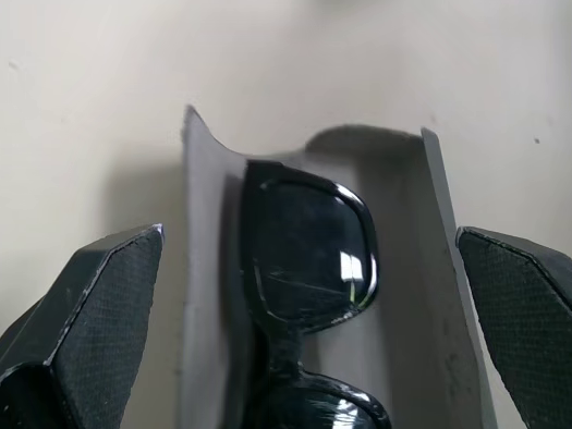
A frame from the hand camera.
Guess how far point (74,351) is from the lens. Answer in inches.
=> Around 2.4 inches.
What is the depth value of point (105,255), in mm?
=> Somewhere near 73 millimeters.
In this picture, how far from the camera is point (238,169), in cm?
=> Depth: 14.3 centimeters.
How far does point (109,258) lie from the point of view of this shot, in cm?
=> Close to 7.4 centimeters.
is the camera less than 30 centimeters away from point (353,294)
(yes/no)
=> yes
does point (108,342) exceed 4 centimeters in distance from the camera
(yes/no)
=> yes
